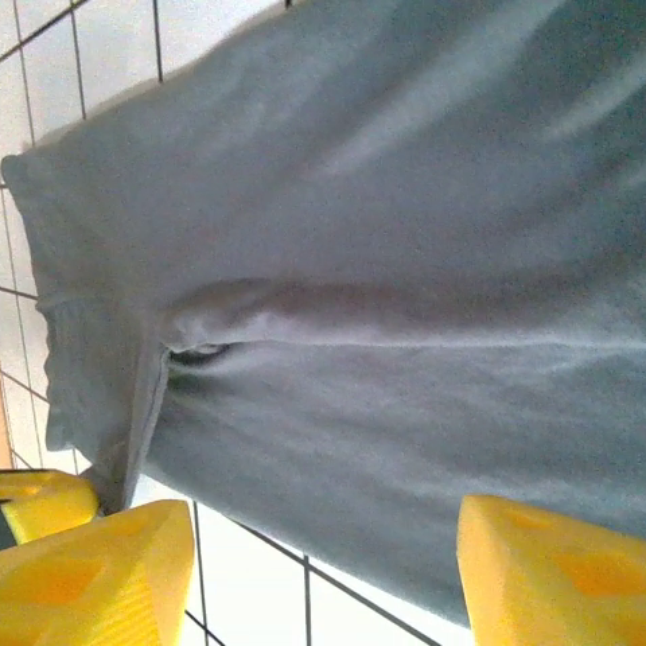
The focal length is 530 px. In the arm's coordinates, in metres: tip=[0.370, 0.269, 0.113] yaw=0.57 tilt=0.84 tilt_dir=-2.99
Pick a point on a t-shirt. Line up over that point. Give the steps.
T-shirt: pixel (421, 269)
Spot straight below the gripper: (548, 404)
Offset right in the image ~ -0.045 m
Offset up in the image ~ 0.039 m
Image right, in the arm's axes = (cos(yaw), sin(yaw)) = (cos(0.57), sin(0.57)) = (0.842, 0.540)
Image up, in the arm's axes = (-sin(yaw), cos(yaw)) = (-0.540, 0.842)
Move = offset right * image right + offset up * image up = -0.045 * (0.842, 0.540) + 0.039 * (-0.540, 0.842) = (-0.059, 0.009) m
Target = tip + move = (0.370, 0.269) + (-0.059, 0.009) = (0.311, 0.278) m
Distance to move = sqrt((-0.059)**2 + 0.009**2) = 0.060 m
Lined up before the move (within 0.02 m)? 0.060 >= 0.02, so no
